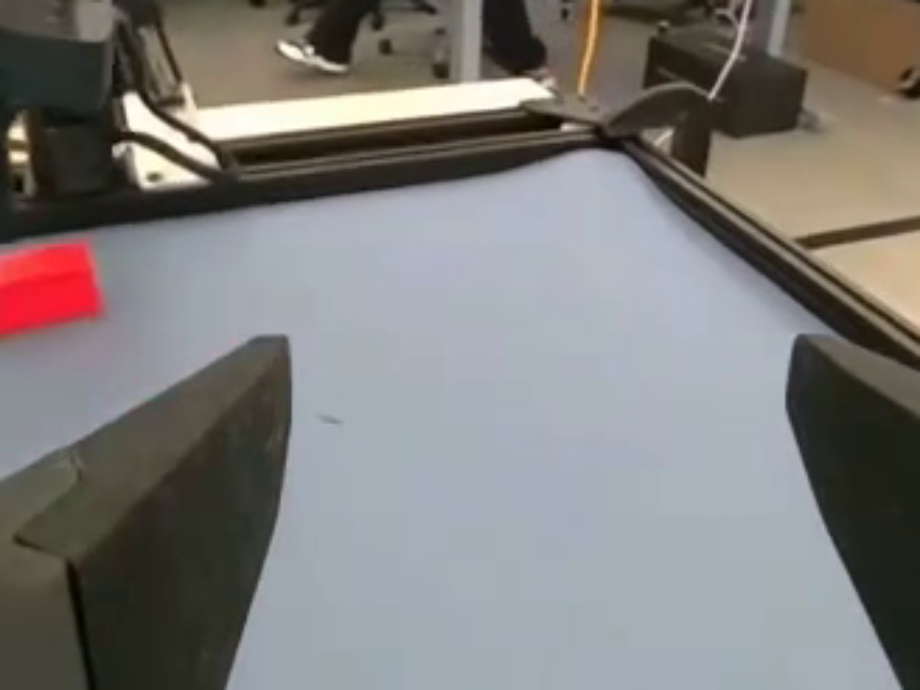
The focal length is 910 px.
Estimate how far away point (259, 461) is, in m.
0.09
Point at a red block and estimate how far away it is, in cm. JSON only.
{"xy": [40, 281], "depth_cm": 43.7}
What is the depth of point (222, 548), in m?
0.08
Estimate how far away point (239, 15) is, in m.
3.72
